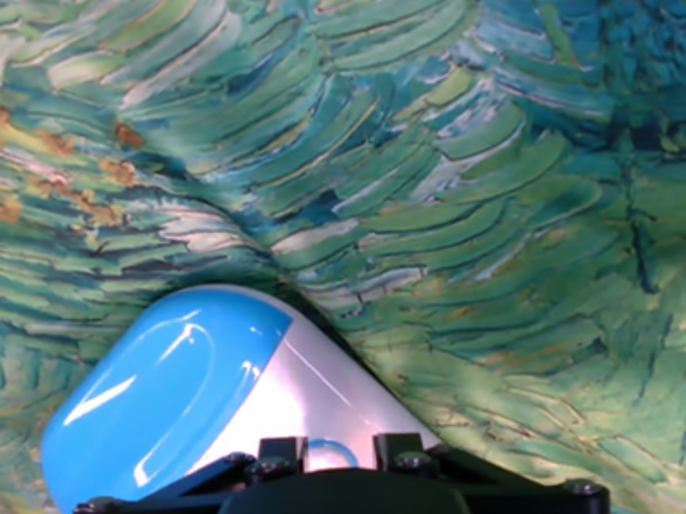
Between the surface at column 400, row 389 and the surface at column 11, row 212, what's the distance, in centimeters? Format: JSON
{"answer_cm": 16.7}
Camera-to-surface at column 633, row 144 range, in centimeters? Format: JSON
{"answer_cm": 24.9}
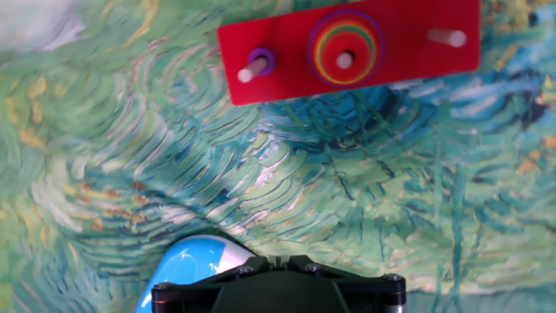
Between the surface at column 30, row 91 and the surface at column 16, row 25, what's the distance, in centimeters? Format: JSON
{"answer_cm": 5.4}
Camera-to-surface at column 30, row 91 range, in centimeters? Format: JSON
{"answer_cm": 33.4}
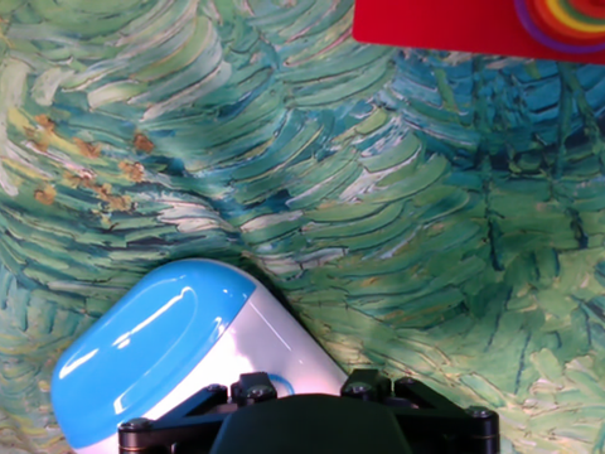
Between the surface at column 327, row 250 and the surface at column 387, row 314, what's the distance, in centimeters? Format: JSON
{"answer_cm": 4.6}
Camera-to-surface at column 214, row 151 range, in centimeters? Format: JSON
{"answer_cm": 28.3}
